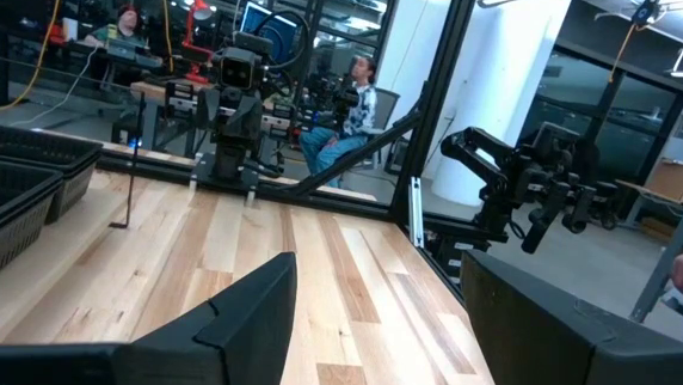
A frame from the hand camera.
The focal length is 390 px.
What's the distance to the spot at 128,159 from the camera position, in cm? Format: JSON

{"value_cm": 73.5}

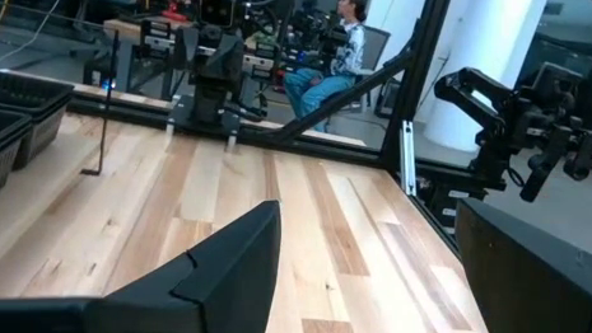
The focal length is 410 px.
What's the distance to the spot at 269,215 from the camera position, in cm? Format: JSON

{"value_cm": 9.5}

